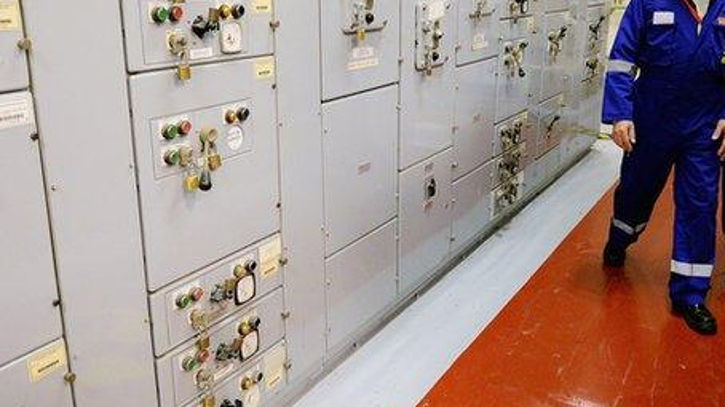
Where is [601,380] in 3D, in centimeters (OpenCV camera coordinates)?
(93, 69, 288)

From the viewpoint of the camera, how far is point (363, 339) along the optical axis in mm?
3213

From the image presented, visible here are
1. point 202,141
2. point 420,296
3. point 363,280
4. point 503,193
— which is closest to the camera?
point 202,141

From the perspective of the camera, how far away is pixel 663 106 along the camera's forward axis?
322 centimetres

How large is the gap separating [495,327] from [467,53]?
1.33 metres

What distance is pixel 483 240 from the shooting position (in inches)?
173

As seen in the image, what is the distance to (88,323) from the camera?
1.88 metres

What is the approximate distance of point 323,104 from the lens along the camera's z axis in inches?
105

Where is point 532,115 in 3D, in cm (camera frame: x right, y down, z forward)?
(109, -56, 479)

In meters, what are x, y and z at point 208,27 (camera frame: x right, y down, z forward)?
(-0.41, -0.48, 2.09)

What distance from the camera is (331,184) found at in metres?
2.79

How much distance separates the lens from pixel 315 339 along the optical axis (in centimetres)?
283

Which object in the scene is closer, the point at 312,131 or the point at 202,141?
the point at 202,141

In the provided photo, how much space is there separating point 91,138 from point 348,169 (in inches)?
48.3

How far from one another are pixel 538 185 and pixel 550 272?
1386 mm

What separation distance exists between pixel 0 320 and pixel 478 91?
2.75 m

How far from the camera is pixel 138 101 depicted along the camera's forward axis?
1.92 meters

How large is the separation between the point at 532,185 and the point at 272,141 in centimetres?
299

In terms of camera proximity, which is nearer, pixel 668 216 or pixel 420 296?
pixel 420 296

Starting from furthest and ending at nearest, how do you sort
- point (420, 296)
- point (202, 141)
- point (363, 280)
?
point (420, 296), point (363, 280), point (202, 141)

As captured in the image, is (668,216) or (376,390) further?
(668,216)

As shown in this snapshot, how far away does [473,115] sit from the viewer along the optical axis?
3.89 metres

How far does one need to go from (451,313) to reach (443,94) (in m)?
1.01
